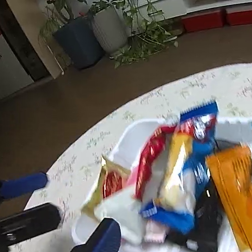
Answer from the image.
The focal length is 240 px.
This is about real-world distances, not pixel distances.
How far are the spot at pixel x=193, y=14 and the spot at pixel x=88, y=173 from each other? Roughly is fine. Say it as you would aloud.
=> six feet
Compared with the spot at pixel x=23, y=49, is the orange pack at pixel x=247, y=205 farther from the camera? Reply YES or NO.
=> NO
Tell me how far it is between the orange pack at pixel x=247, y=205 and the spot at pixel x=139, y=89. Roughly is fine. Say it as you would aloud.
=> five feet
